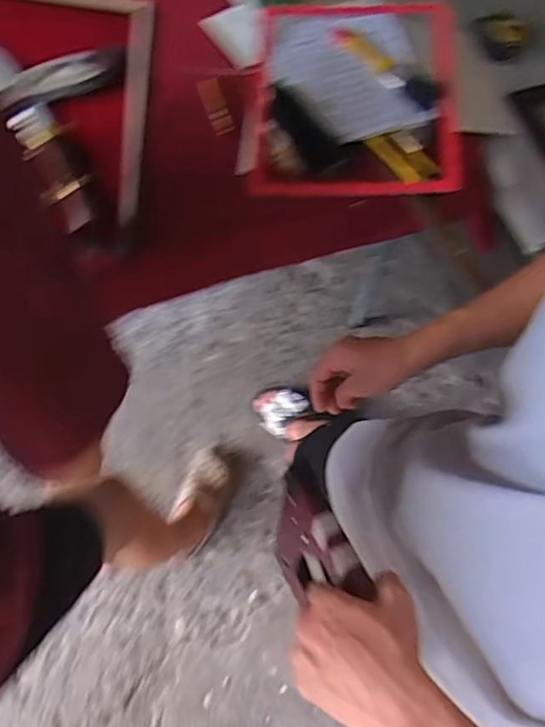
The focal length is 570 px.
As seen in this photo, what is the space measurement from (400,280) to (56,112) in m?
1.04

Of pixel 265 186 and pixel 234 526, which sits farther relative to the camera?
pixel 234 526

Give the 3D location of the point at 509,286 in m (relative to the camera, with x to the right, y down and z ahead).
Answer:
(0.210, -0.068, 0.511)

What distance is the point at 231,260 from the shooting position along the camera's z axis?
0.82 m

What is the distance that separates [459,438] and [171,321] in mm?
1200

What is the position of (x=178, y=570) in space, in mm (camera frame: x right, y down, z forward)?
(-218, 478, 1327)

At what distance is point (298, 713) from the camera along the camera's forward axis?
1.25m

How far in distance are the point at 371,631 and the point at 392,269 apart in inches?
49.39

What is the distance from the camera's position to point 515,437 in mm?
317

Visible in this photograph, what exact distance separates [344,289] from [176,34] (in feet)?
2.81

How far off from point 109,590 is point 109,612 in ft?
0.16

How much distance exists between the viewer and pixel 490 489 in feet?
1.06

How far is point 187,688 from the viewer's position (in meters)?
1.24

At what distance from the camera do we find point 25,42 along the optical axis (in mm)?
668

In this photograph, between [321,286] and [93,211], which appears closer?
[93,211]

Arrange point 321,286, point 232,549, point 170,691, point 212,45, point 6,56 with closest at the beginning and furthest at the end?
point 6,56, point 212,45, point 170,691, point 232,549, point 321,286

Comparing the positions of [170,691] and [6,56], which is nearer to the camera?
[6,56]

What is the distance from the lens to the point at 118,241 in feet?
2.40

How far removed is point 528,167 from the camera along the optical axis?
2.680 ft

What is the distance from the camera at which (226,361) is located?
1.51m

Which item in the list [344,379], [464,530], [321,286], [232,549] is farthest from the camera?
[321,286]

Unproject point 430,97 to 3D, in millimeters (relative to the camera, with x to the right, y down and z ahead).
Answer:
(224, -377, 810)

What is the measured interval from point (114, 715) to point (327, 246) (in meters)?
1.08
